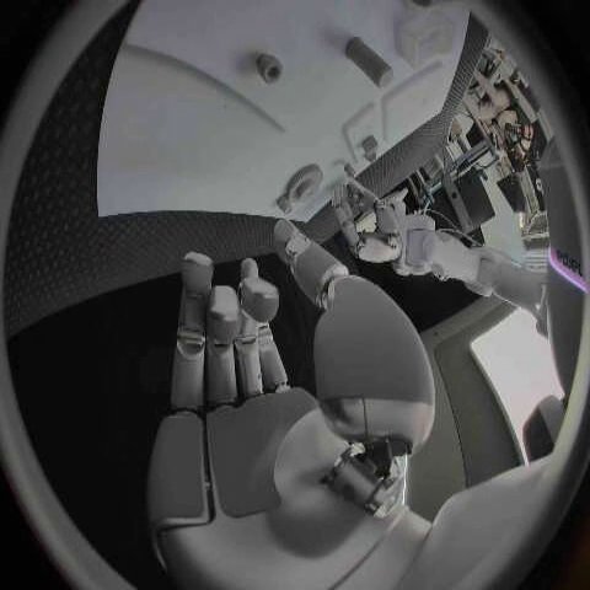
Need depth of the spot at pixel 291,122 from the camera. 0.127 metres
Distance of the spot at pixel 287,116 from the lens? 0.118 metres
Estimate how far the spot at pixel 226,226 lies from the spot at pixel 382,133 in the physical scene. 0.278 metres
Which is at a greater distance from the camera, the spot at pixel 263,223 or the spot at pixel 226,226? the spot at pixel 263,223
